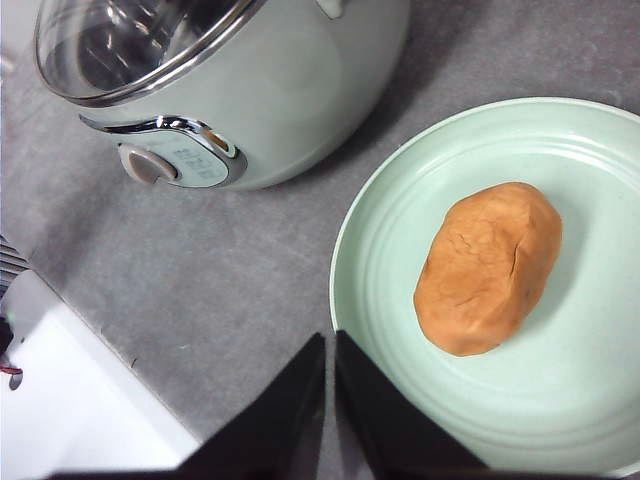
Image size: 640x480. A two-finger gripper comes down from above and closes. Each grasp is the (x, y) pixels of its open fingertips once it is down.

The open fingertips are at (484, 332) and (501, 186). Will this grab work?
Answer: No

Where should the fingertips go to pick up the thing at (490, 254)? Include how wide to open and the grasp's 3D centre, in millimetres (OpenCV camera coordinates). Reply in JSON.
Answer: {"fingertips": [[423, 253], [565, 295]], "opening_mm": 73, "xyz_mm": [82, 18, 234]}

